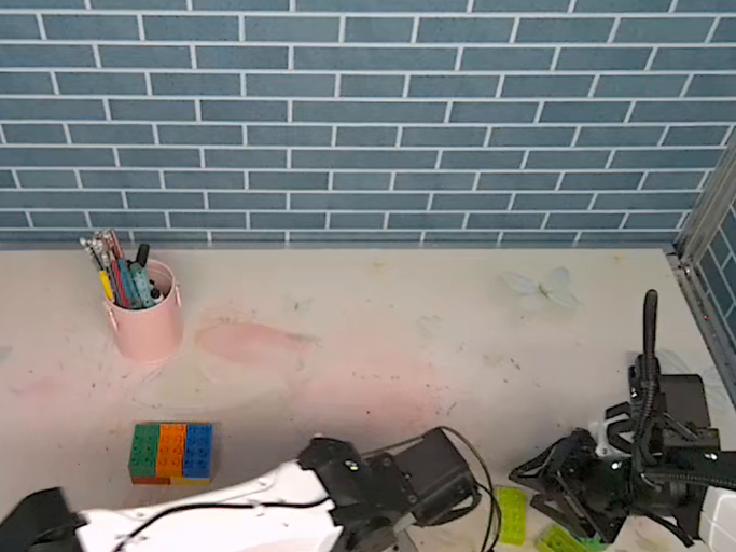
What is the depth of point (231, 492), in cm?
53.6
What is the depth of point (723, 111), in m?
1.091
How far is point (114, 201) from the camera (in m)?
1.205
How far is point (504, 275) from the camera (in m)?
1.216
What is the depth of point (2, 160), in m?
1.144
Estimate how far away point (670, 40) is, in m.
1.007
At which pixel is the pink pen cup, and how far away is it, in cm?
(143, 303), 104.1 cm
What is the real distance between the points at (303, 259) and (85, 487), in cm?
46.9
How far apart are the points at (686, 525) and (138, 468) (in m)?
0.594
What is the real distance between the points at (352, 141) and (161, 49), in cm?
29.1
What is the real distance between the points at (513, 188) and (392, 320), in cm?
27.6
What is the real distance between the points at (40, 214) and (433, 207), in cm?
60.5
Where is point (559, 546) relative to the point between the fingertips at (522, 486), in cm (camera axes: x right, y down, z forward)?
5.3, 7.5, 3.1
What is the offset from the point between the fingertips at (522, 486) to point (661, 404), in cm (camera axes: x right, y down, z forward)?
7.2, -10.9, -17.2
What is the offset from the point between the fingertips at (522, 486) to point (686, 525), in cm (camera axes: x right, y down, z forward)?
5.8, -2.1, -24.5
